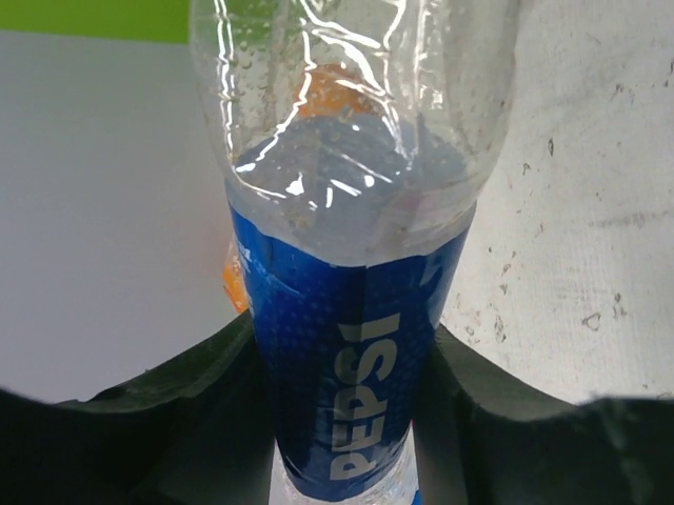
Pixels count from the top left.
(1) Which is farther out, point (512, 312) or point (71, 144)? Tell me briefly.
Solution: I think point (71, 144).
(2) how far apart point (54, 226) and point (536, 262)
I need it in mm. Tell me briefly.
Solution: The distance is about 606 millimetres.
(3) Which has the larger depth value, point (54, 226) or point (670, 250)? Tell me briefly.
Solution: Point (54, 226), it's more distant.
